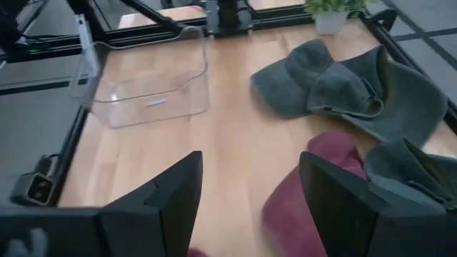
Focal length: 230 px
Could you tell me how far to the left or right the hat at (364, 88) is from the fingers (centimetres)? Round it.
right 26 cm
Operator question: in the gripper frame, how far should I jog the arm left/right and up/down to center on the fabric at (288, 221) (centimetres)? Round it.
right 7 cm / down 17 cm
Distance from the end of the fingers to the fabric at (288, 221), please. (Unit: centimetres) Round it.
about 24 cm
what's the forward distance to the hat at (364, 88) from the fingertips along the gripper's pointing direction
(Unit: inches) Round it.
about 14 in
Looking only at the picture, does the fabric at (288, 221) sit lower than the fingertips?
yes
